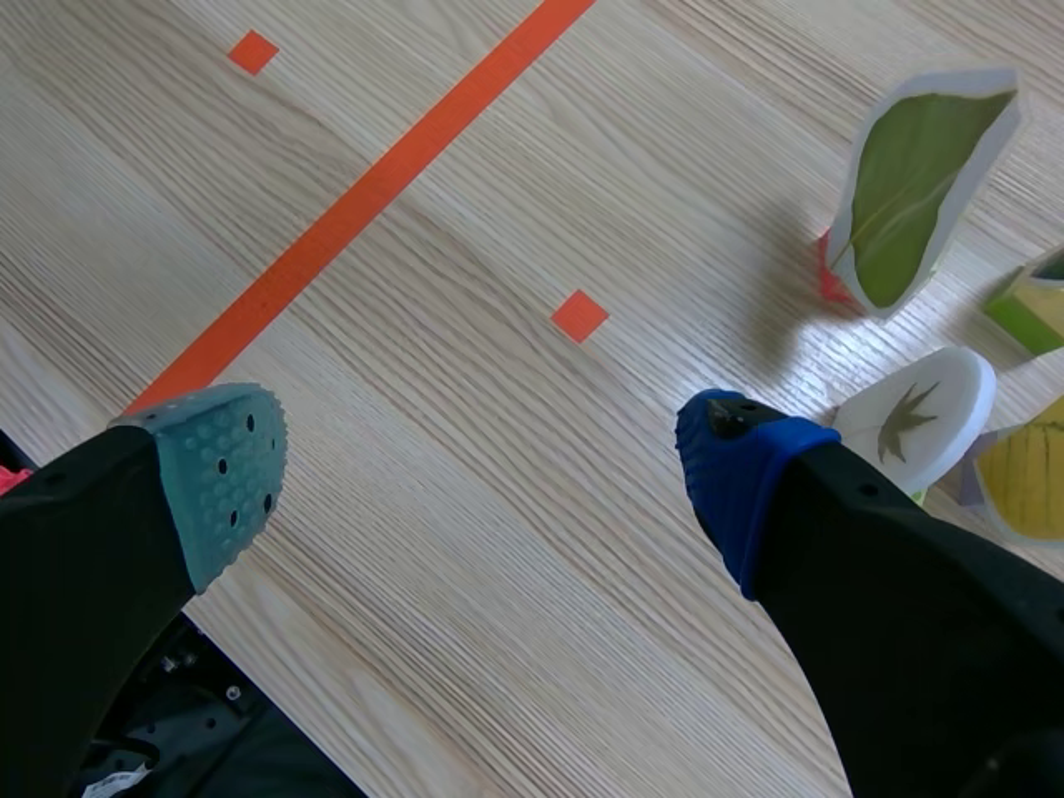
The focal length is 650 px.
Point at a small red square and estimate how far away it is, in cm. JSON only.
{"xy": [577, 316], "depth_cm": 31.0}
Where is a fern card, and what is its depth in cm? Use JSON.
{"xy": [928, 142], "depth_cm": 22.1}
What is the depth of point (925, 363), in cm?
23.9
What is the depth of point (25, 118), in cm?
32.2
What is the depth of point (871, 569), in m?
0.079
